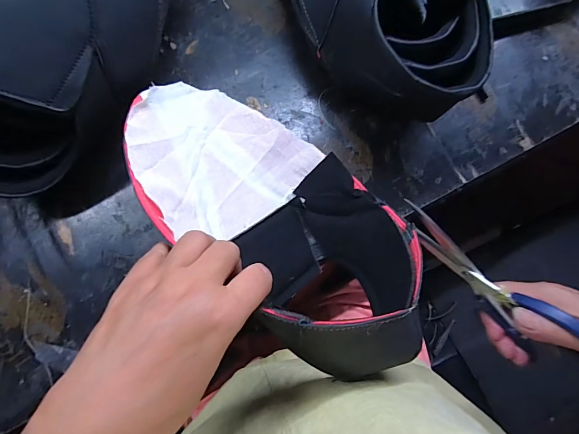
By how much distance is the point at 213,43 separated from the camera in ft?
1.289

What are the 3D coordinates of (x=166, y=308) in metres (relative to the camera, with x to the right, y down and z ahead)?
(-0.065, 0.049, 0.186)

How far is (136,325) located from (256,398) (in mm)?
166

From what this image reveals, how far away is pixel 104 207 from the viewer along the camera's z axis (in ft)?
1.147

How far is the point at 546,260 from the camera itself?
64.0 centimetres

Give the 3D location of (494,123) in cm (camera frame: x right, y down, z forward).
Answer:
(23.2, -10.5, 39.5)

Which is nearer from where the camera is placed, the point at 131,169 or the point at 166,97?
the point at 131,169

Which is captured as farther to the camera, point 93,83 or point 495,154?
point 495,154

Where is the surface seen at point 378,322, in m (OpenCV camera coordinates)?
(0.058, 0.069, 0.229)

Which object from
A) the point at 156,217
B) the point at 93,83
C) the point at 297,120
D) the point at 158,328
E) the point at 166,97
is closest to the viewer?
the point at 158,328

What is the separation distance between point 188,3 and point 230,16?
0.164 ft

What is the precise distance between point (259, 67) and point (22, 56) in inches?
8.55

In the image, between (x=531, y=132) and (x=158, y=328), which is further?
(x=531, y=132)

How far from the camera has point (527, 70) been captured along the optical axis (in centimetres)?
41.0

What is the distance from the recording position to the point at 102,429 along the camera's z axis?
0.518ft

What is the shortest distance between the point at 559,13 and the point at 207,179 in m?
0.468

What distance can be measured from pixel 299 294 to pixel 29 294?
307 millimetres

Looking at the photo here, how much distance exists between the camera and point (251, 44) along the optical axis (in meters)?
0.396

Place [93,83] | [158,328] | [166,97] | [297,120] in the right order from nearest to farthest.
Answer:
[158,328] → [93,83] → [166,97] → [297,120]

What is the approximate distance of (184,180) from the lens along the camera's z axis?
305 mm

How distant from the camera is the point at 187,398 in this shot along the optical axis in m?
0.180

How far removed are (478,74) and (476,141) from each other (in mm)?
98

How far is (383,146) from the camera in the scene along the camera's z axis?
0.384m
